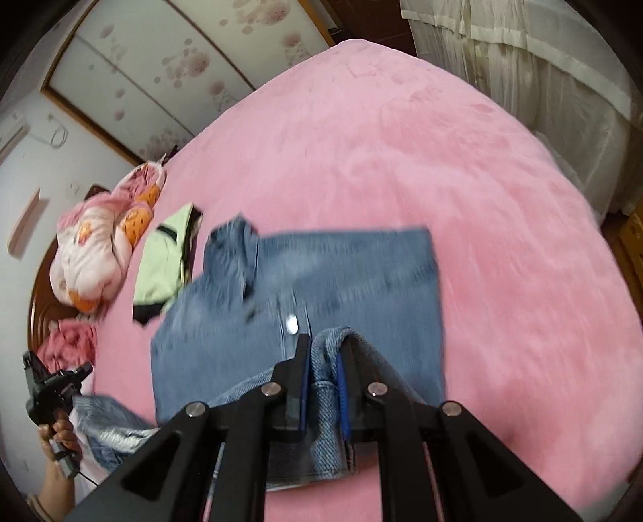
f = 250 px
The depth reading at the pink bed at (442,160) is 29.6 centimetres.
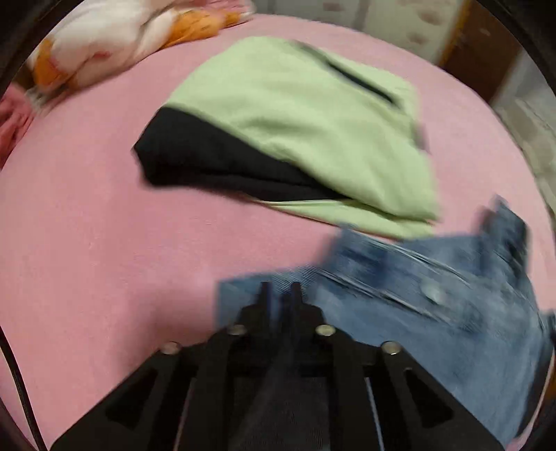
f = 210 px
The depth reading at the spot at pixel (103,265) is 15.1 centimetres.
